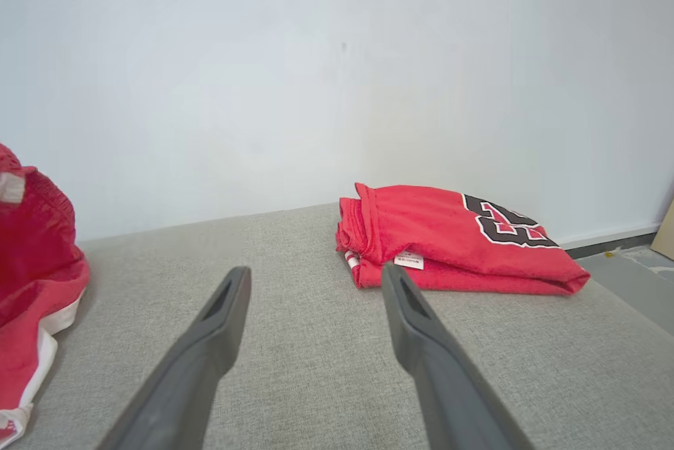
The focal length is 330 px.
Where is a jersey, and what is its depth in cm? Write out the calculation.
Location: (455, 241)
Endpoints: (336, 234), (555, 242)
Span in pixels = sqrt((555 - 336)^2 + (242 - 234)^2) = 219 px
Real span ≈ 20.6 cm
Depth = focal length * real span / span in pixels = 330 * 20.6 / 219 = 31.0 cm
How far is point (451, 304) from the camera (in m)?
0.264
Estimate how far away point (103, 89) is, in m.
0.486
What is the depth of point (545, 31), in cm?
57.5
